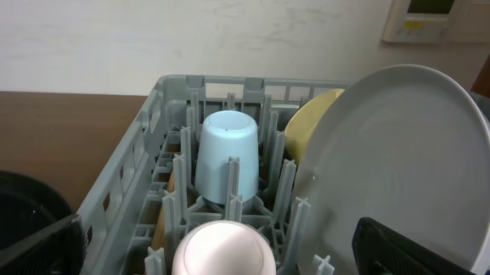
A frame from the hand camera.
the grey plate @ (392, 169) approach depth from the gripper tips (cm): 10.2
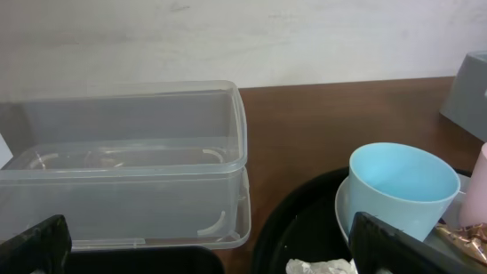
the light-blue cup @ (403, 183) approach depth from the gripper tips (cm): 14.4
